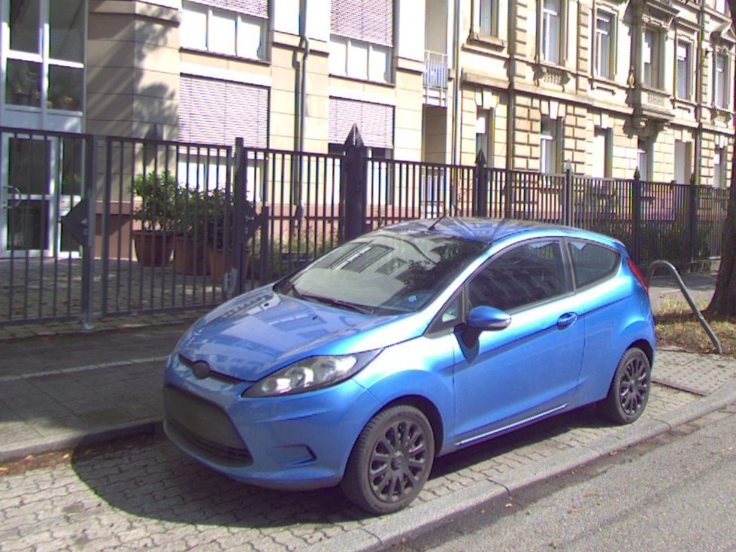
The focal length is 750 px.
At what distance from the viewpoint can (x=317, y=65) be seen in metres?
16.7

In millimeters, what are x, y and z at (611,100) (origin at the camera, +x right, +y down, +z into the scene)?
(8335, -5775, 24932)

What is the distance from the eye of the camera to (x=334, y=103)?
1718 centimetres

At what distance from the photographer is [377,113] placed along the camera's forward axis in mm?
18076

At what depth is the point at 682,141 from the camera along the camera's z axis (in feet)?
98.4

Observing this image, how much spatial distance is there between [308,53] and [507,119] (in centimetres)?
731

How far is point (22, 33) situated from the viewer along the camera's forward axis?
51.7ft

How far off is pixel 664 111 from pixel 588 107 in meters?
4.46

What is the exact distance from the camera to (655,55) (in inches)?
1066

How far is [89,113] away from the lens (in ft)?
45.7

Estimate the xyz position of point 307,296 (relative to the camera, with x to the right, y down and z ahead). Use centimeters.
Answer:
(-37, 12, 468)

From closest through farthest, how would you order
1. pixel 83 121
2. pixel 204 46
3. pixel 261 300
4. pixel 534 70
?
pixel 261 300, pixel 83 121, pixel 204 46, pixel 534 70

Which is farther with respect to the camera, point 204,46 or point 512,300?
point 204,46

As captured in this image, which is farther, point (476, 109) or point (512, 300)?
point (476, 109)

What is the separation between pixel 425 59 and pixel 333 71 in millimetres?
2959

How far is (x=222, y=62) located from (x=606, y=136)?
15280 mm

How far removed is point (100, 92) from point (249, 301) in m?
10.7

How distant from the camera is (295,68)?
16.3 metres

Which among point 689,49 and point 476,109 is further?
point 689,49

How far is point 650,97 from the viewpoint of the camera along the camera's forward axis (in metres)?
26.2

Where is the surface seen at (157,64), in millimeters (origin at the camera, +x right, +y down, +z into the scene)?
(-4045, -3922, 14188)

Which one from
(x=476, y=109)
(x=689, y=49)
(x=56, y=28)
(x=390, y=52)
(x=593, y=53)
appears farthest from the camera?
(x=689, y=49)

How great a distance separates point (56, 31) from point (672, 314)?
13.8 metres
